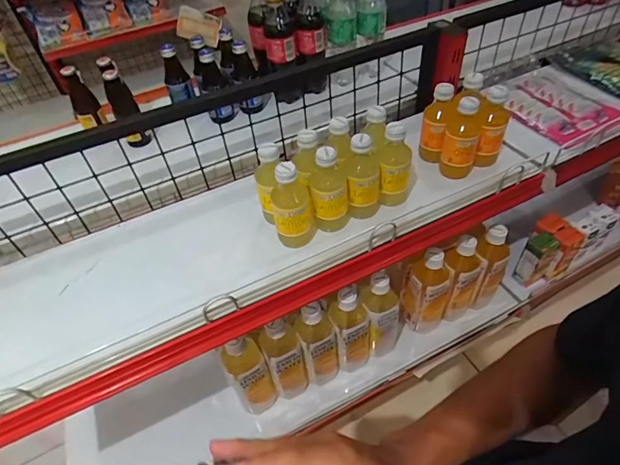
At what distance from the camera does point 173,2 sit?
206.7cm

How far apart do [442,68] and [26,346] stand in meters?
0.842

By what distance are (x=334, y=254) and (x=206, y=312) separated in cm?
18.0

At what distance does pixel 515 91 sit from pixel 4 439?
3.125 feet

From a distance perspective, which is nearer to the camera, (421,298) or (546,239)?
(421,298)

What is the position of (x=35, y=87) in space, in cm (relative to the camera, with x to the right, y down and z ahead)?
(-137.4, -72.4, 204.4)

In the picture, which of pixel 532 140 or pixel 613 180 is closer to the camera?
pixel 532 140

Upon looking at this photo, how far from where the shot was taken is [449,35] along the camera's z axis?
2.407ft

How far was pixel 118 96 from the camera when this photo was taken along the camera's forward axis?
2.367ft

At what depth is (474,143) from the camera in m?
0.608

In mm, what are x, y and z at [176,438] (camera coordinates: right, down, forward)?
(-234, 360, 713)

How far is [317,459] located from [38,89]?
2.399 metres

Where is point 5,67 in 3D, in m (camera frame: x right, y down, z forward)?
(-1.305, -0.708, 1.748)

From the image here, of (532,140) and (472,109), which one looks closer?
(472,109)

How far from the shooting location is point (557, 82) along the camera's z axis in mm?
794

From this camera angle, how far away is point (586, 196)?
3.333 feet

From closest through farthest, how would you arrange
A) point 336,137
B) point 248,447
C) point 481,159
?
point 248,447 → point 336,137 → point 481,159

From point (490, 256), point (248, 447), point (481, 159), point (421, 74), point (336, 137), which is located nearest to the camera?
point (248, 447)

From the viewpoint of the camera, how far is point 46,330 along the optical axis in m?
0.534

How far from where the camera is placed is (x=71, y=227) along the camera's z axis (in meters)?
0.673

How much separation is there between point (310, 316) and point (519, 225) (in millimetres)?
661

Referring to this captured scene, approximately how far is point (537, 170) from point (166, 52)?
684 mm

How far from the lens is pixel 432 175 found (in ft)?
2.181
